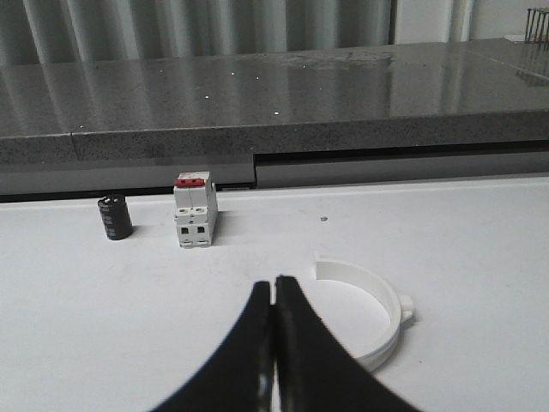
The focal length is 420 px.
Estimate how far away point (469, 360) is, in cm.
31.6
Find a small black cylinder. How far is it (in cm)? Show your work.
Location: (113, 208)
Opposite edges: (110, 195), (121, 238)
Apparent size = √((121 − 110)² + (238 − 195)²) = 44 px
Actual size ≈ 5.2 cm
Depth = focal length × actual size / apparent size = 420 × 5.2 / 44 = 49.6 cm
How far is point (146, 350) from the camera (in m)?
0.344
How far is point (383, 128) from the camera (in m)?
0.528
